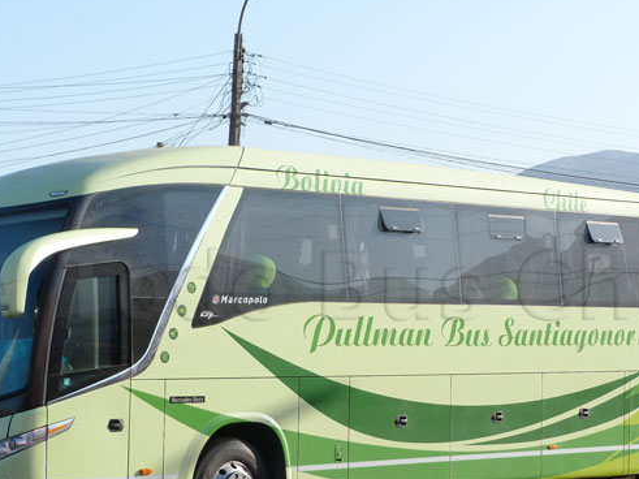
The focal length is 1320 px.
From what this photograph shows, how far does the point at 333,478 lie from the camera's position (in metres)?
12.6

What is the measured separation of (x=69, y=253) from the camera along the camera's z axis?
1086 centimetres

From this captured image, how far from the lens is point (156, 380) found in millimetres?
11318

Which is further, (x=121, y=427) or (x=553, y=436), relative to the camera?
(x=553, y=436)

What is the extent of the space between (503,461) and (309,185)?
388 centimetres

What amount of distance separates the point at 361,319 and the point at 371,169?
5.02 ft

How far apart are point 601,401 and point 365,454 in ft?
12.5

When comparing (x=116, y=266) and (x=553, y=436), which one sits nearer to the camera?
(x=116, y=266)

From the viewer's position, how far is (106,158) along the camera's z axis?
1182cm

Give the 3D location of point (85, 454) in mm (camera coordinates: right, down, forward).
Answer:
(-1912, 1758, 10765)

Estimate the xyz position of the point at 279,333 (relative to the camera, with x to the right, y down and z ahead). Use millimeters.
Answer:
(-376, 880, 12294)

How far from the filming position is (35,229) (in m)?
11.1

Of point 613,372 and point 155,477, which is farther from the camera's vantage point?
point 613,372

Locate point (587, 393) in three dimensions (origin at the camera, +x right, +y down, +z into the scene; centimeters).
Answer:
(311, 179, 1520)

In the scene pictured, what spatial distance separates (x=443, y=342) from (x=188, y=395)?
3247 mm

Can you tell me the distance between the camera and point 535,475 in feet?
47.6

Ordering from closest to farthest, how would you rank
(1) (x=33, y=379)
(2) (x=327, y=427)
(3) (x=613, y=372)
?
(1) (x=33, y=379) → (2) (x=327, y=427) → (3) (x=613, y=372)

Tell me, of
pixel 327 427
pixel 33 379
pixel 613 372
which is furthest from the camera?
pixel 613 372

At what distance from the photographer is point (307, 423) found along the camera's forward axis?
40.8 ft

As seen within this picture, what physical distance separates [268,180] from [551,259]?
4.05m

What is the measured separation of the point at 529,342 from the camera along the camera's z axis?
14.6 meters

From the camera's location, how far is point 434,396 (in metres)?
13.6

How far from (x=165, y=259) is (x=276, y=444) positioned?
2132 mm
